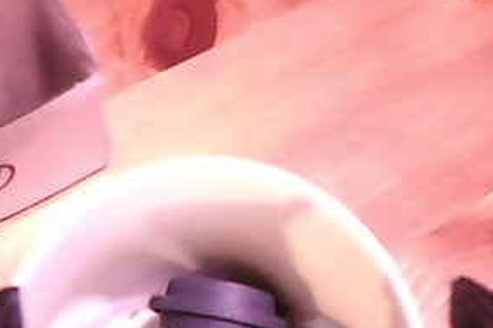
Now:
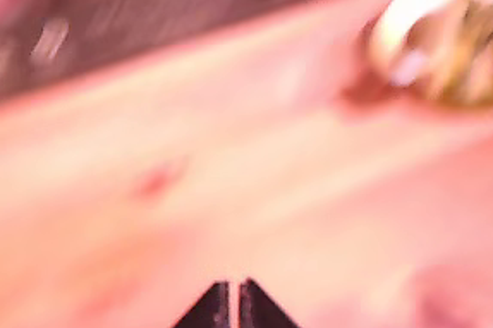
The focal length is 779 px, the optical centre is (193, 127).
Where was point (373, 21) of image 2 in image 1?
out of view
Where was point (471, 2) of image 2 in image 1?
out of view
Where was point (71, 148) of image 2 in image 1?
out of view
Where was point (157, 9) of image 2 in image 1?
out of view
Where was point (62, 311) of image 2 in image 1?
out of view
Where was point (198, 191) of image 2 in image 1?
out of view
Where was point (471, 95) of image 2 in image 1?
out of view
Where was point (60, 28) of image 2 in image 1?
out of view
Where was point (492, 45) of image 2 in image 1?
out of view
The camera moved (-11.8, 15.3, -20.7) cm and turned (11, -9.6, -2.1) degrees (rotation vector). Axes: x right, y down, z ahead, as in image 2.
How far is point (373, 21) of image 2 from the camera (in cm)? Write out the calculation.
Match in image 1: out of view, so can't triangulate
Depth ≈ 41.6 cm
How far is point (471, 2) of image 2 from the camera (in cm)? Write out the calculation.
Match in image 1: out of view, so can't triangulate
Depth ≈ 32.8 cm
